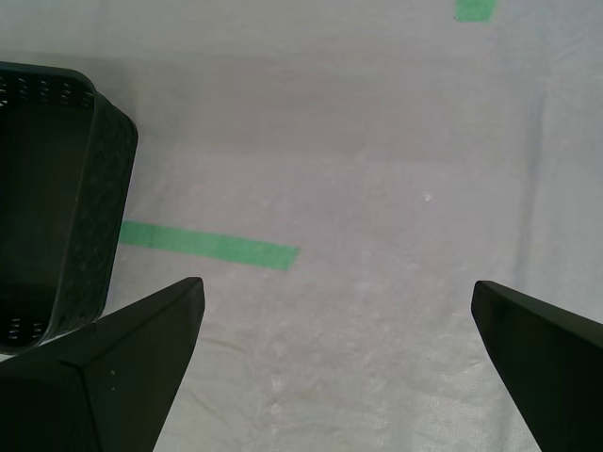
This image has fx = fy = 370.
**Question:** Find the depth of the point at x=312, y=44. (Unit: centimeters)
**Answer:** Roughly 28.9cm.

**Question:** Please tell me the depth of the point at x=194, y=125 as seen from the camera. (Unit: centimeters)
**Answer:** Roughly 29.5cm.

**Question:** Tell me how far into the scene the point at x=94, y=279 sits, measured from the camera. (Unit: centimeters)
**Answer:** Roughly 27.1cm.

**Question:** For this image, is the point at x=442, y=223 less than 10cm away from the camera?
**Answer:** No.

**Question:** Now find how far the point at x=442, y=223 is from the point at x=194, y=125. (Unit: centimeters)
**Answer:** Roughly 20.9cm.

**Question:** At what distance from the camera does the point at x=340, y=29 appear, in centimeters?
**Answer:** Roughly 28.8cm.

